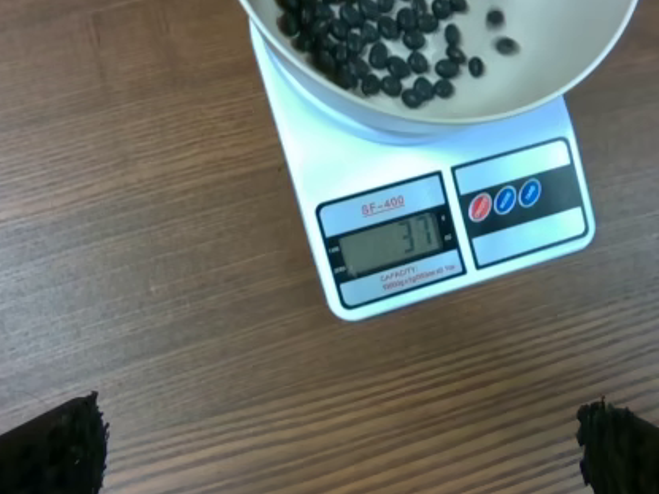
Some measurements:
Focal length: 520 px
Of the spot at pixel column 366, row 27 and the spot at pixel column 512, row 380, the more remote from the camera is the spot at pixel column 512, row 380.
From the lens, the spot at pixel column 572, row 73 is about 186 millimetres away.
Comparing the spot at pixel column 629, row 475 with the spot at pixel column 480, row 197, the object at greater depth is the spot at pixel column 480, row 197.
